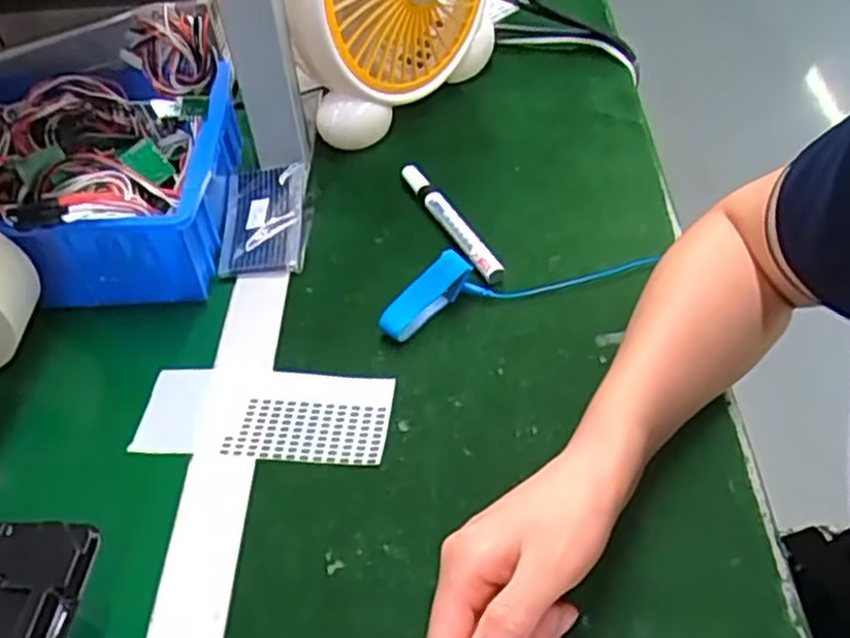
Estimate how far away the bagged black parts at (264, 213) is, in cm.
61.1
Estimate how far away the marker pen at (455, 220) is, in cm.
59.5
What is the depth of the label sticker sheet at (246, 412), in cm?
49.2
